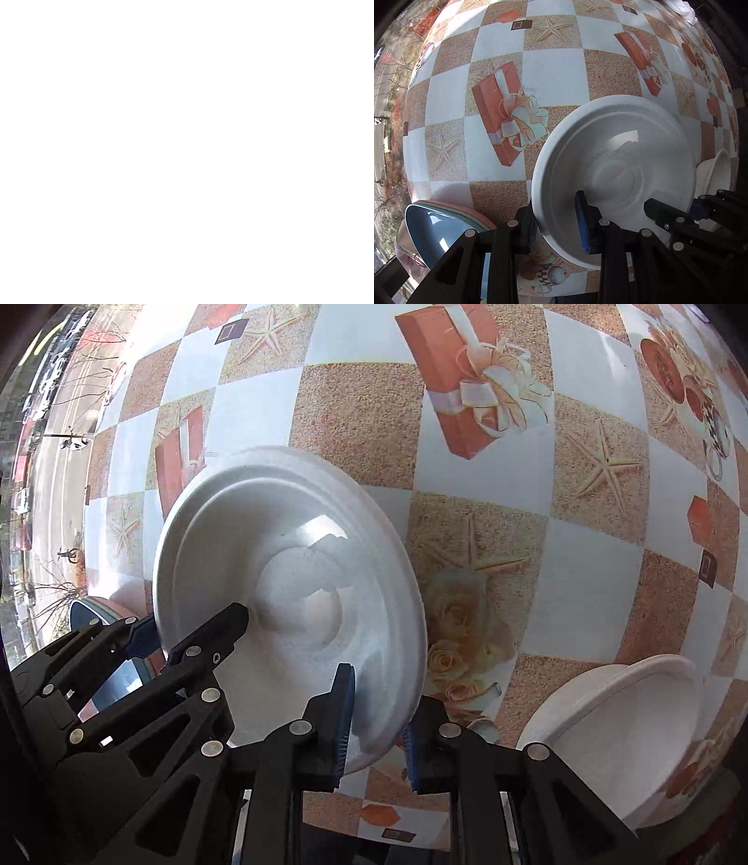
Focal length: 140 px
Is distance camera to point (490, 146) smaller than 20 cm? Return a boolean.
true
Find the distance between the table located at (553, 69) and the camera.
12.6 cm
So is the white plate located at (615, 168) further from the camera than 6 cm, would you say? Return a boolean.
true
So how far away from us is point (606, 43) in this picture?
12.1 cm
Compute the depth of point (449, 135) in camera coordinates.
12.9 cm
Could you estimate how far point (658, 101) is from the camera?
13.2 cm
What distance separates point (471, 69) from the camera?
12.2 cm
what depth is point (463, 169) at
13.4 cm
